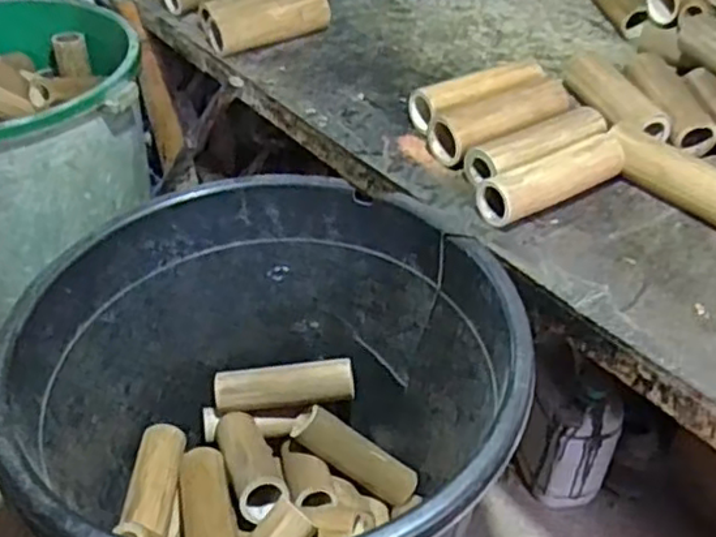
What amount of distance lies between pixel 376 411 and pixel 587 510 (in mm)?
371

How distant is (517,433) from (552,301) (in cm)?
17.8

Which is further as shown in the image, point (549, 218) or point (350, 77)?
point (350, 77)

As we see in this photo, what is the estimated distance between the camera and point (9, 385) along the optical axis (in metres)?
0.67

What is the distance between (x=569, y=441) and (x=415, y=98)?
0.51 metres

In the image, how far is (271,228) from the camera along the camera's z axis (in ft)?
2.98

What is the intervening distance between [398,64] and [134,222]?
1.544 ft

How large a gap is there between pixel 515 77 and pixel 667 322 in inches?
15.45

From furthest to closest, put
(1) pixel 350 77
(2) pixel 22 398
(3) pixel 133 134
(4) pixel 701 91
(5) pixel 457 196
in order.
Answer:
1. (3) pixel 133 134
2. (1) pixel 350 77
3. (4) pixel 701 91
4. (5) pixel 457 196
5. (2) pixel 22 398

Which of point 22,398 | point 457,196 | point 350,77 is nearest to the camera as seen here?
point 22,398

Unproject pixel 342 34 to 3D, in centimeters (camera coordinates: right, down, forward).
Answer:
(-2.4, -36.0, 116.0)

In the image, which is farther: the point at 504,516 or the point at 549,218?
the point at 504,516

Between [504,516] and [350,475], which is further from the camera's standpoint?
[504,516]

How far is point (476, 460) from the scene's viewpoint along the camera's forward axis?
23.03 inches

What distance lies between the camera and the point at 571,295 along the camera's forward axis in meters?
0.74

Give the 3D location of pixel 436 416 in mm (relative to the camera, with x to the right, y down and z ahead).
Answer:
(98, 185, 946)

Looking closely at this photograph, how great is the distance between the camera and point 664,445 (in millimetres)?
1127

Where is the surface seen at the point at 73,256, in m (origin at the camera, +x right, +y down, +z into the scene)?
(-0.291, -0.013, 0.772)

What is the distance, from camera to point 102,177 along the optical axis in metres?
1.16

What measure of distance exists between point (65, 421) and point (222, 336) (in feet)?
0.82

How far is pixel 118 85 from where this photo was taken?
1.11 meters

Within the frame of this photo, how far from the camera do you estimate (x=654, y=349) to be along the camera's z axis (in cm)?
68.1

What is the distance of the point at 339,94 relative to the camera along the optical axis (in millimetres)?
1027
